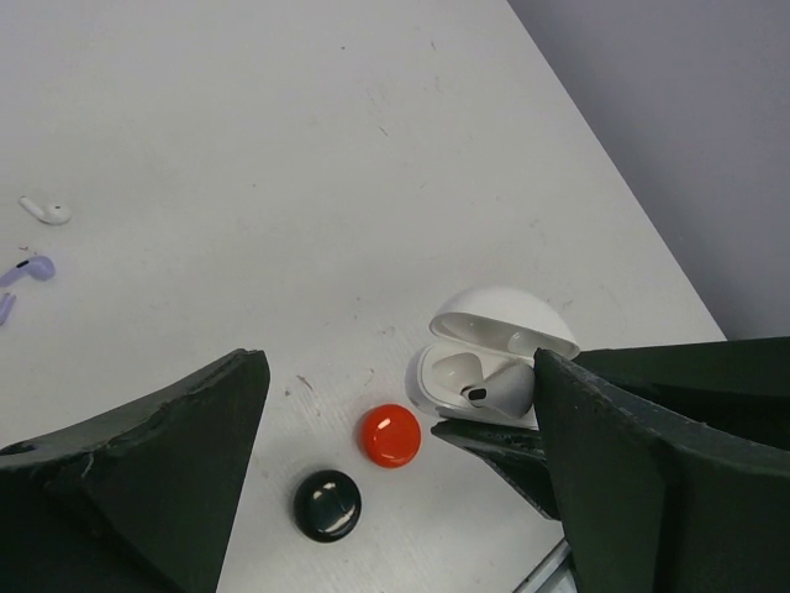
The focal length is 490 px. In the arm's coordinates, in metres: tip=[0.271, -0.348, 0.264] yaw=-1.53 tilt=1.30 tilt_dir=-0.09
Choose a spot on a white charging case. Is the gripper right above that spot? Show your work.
White charging case: at (498, 324)
Where the gripper would land: (263, 439)
Gap right in the image ≈ 0.022 m
Gap up in the image ≈ 0.008 m
Image right, in the arm's axes = (cos(yaw), sin(yaw)) = (cos(-1.53), sin(-1.53)) = (0.041, -0.999)
Image up, in the arm's axes = (-sin(yaw), cos(yaw)) = (0.999, 0.041)
Move = gap right × image right + gap up × image up = 0.022 × (0.041, -0.999) + 0.008 × (0.999, 0.041) = (0.009, -0.022) m
Goal = tip + move = (0.271, -0.348) + (0.009, -0.022) = (0.280, -0.370) m
Distance to move = √(0.009² + (-0.022)²) = 0.024 m
Lined up (within 0.02 m)? 0.024 ≥ 0.02, so no
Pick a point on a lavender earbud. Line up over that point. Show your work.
Lavender earbud: at (40, 266)
Where the gripper would land: (263, 439)
Gap right in the image ≈ -0.164 m
Gap up in the image ≈ 0.105 m
Image right, in the arm's axes = (cos(yaw), sin(yaw)) = (cos(-1.53), sin(-1.53)) = (0.041, -0.999)
Image up, in the arm's axes = (-sin(yaw), cos(yaw)) = (0.999, 0.041)
Move = gap right × image right + gap up × image up = -0.164 × (0.041, -0.999) + 0.105 × (0.999, 0.041) = (0.098, 0.168) m
Goal = tip + move = (0.271, -0.348) + (0.098, 0.168) = (0.369, -0.180) m
Distance to move = √(0.098² + 0.168²) = 0.194 m
Already lined up (within 0.02 m)? 0.194 ≥ 0.02, so no
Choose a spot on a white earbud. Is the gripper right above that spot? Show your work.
White earbud: at (53, 213)
Where the gripper would land: (263, 439)
Gap right in the image ≈ -0.165 m
Gap up in the image ≈ 0.145 m
Image right, in the arm's axes = (cos(yaw), sin(yaw)) = (cos(-1.53), sin(-1.53)) = (0.041, -0.999)
Image up, in the arm's axes = (-sin(yaw), cos(yaw)) = (0.999, 0.041)
Move = gap right × image right + gap up × image up = -0.165 × (0.041, -0.999) + 0.145 × (0.999, 0.041) = (0.138, 0.171) m
Goal = tip + move = (0.271, -0.348) + (0.138, 0.171) = (0.409, -0.177) m
Distance to move = √(0.138² + 0.171²) = 0.220 m
Lined up (within 0.02 m)? 0.220 ≥ 0.02, so no
